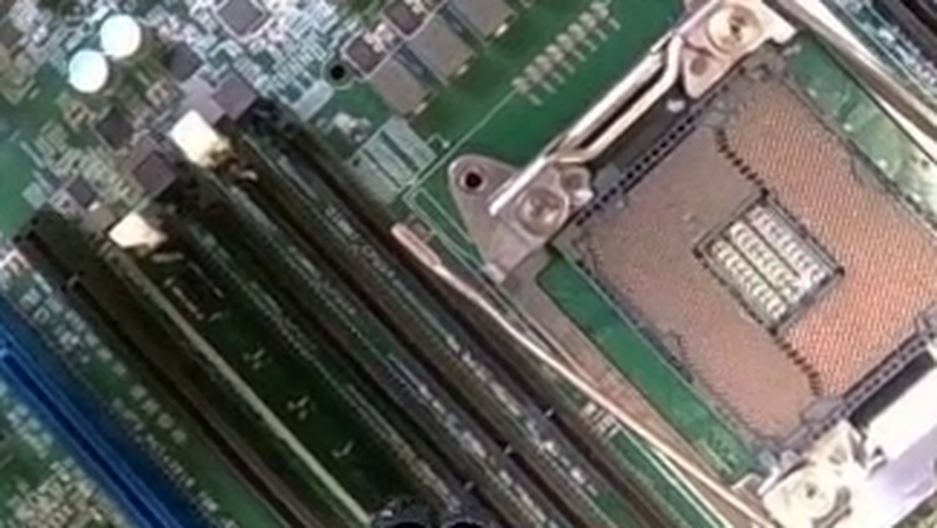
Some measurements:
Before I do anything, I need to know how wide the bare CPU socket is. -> Approx. 5.8 cm
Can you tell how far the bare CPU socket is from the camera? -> Approx. 20.3 cm
